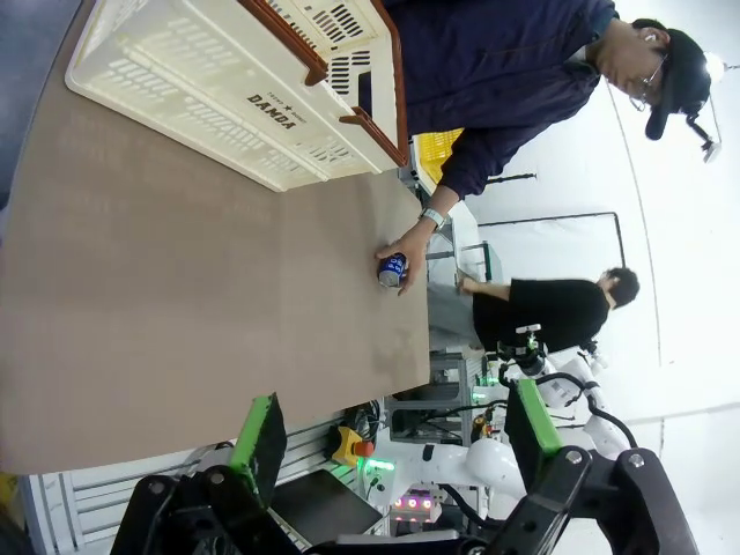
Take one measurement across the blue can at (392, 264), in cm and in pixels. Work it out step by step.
True span ≈ 7.9 cm
Endpoints: (387, 285), (396, 253)
Span in the image = sqrt((396 - 387)^2 + (285 - 253)^2) = 33 px
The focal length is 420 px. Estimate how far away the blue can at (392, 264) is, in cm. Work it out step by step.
Distance = focal length * true span / span in the image = 420 * 7.9 / 33 = 100.5 cm
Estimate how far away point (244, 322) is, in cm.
52.7
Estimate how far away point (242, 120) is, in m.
0.403
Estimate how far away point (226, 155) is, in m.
0.479
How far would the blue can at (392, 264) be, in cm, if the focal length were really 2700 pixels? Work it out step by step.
Distance = focal length * true span / span in the image = 2700 * 7.9 / 33 = 646.4 cm
